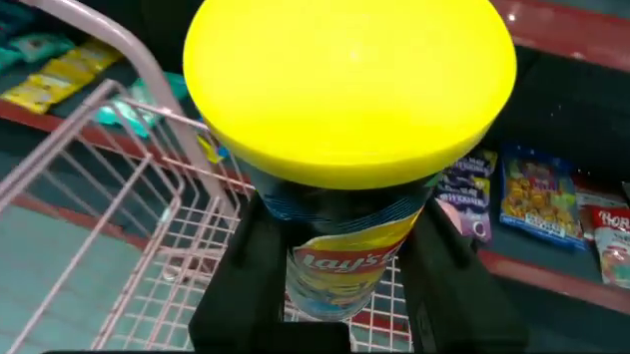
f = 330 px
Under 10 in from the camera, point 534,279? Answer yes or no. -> no
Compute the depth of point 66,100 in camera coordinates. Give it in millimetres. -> 723 mm
